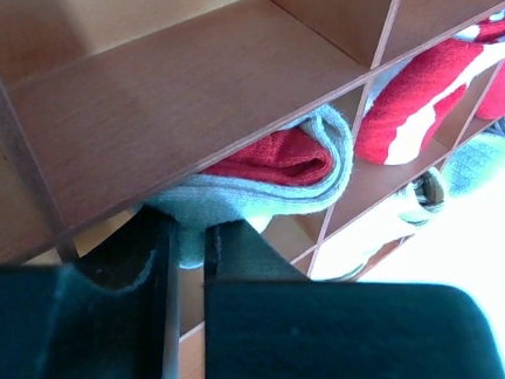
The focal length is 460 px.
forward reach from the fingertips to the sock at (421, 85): 2 centimetres.
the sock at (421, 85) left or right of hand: Right.
